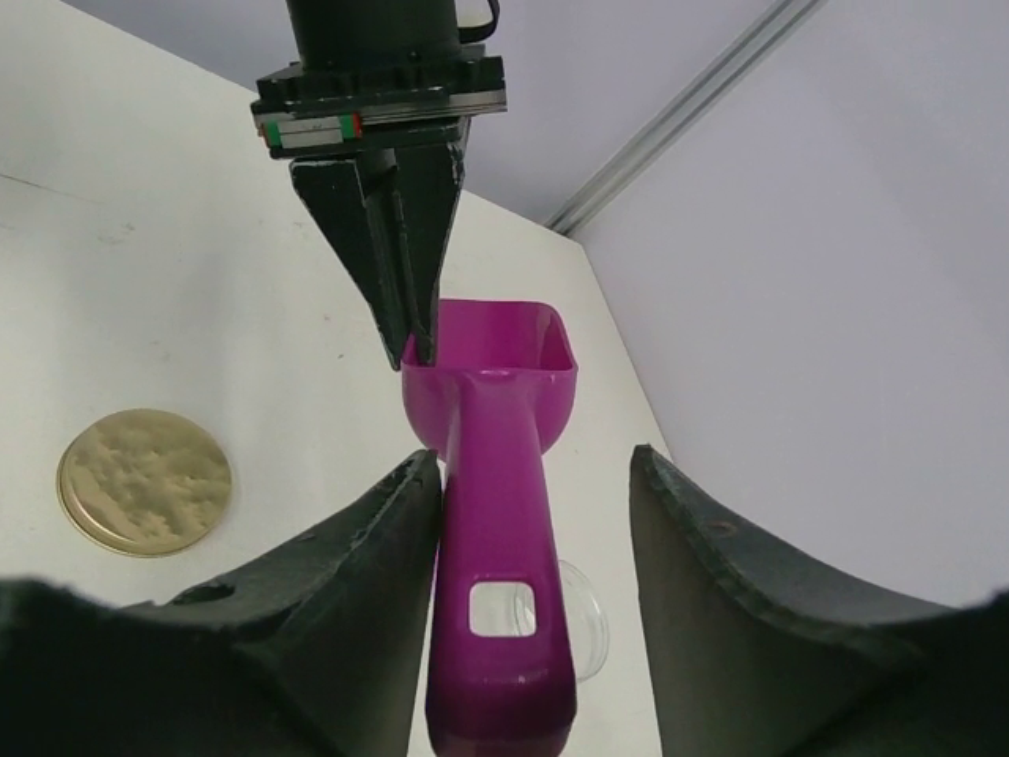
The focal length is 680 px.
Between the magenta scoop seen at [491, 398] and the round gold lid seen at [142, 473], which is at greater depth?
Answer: The round gold lid is farther.
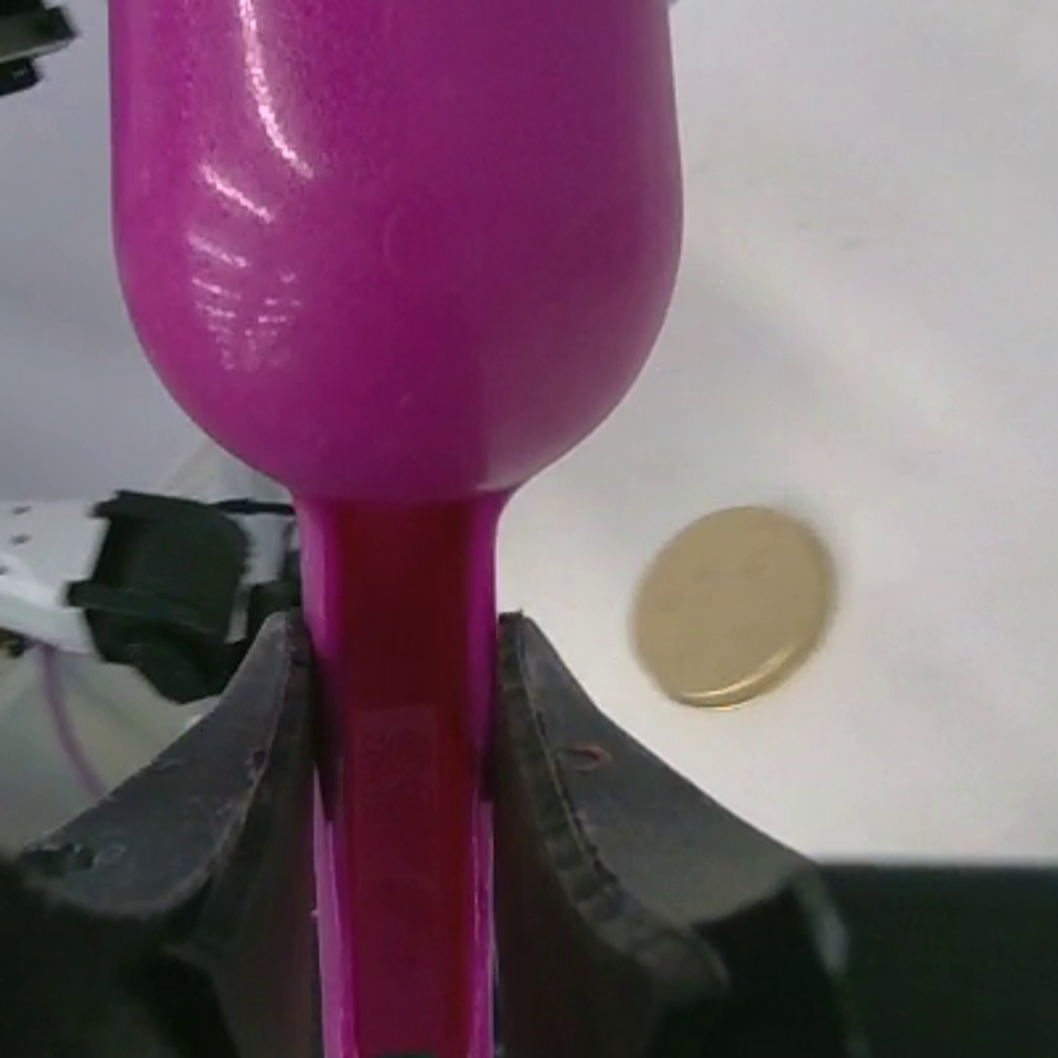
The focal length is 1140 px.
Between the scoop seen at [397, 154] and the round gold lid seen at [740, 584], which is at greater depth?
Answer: The round gold lid is farther.
